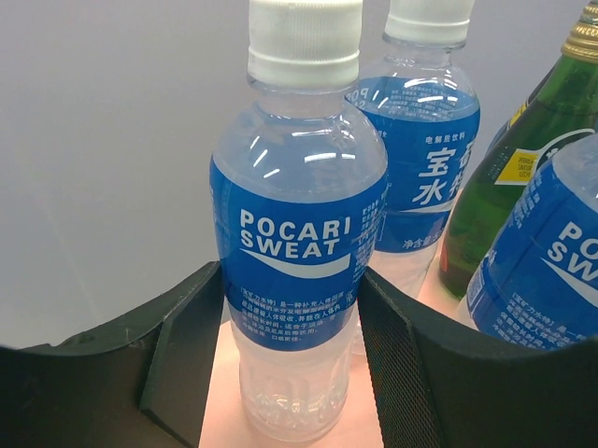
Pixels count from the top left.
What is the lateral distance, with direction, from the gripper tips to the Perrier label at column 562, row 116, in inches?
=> Measured sideways from the fingers, the position of the Perrier label at column 562, row 116 is 5.7 in to the right.
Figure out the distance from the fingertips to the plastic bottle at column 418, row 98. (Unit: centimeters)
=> Measured at the fingertips, my distance to the plastic bottle at column 418, row 98 is 8.5 cm.
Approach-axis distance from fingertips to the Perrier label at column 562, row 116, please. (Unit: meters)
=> The gripper's remaining advance to be level with the Perrier label at column 562, row 116 is 0.089 m.
